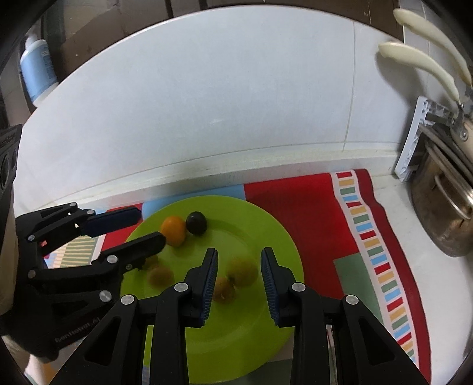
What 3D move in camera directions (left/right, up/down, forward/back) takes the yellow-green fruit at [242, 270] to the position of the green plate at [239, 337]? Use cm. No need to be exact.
left 0 / down 6 / back 3
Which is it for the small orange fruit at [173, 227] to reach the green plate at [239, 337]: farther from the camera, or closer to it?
closer
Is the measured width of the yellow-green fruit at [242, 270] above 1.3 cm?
yes
